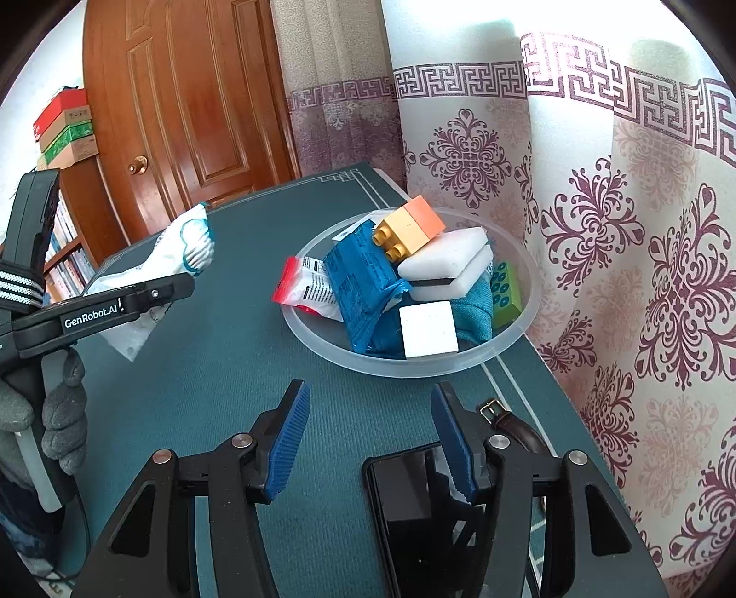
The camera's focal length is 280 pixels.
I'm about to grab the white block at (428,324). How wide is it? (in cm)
Somewhere near 3.0 centimeters.
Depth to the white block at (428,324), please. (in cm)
Roughly 15.8 centimeters from the viewpoint.
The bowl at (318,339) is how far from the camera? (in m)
I'd say 0.185 meters.
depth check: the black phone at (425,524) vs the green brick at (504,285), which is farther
It would be the green brick.
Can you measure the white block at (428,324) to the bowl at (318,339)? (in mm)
roughly 73 millimeters
